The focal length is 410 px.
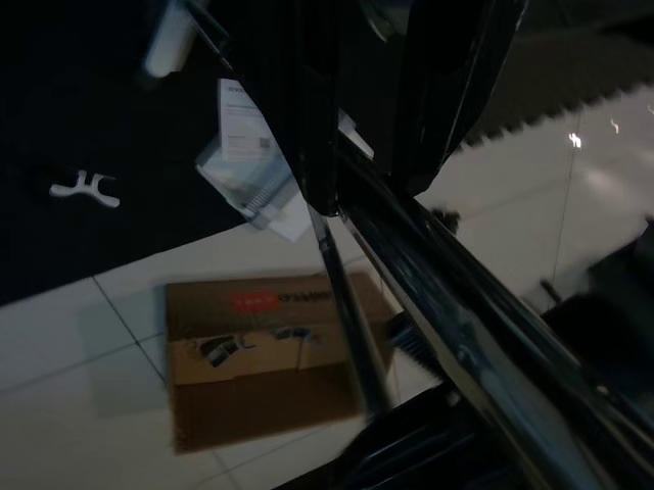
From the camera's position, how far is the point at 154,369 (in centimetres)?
79.6

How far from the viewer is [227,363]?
0.834 meters

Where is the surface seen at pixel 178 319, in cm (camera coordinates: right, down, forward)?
(-24.6, 11.4, 66.6)

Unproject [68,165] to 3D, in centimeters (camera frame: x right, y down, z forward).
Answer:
(-35.2, -11.4, 54.9)

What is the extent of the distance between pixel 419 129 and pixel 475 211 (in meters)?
0.880

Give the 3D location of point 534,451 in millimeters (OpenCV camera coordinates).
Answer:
(36, 35, 69)

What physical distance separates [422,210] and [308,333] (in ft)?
2.191

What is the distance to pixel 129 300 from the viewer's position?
28.00 inches

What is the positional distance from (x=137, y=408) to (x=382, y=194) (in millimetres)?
906

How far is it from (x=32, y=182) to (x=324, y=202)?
598 millimetres

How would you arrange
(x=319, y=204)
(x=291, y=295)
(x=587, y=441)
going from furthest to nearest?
1. (x=291, y=295)
2. (x=319, y=204)
3. (x=587, y=441)

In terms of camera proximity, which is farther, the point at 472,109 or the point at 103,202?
the point at 103,202

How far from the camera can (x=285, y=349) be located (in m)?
0.864

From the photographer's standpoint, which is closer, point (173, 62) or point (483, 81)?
point (483, 81)

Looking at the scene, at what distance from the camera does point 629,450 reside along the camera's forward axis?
6.5 centimetres

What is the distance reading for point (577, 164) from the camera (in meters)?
0.925

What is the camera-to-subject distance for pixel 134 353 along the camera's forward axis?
2.522 ft

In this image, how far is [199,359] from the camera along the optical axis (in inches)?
31.58

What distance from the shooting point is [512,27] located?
0.064 meters

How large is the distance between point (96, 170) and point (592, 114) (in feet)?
3.180

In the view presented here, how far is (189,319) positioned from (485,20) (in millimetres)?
676

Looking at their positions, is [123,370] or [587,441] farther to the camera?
[123,370]

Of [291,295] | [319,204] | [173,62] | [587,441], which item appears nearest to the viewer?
[587,441]
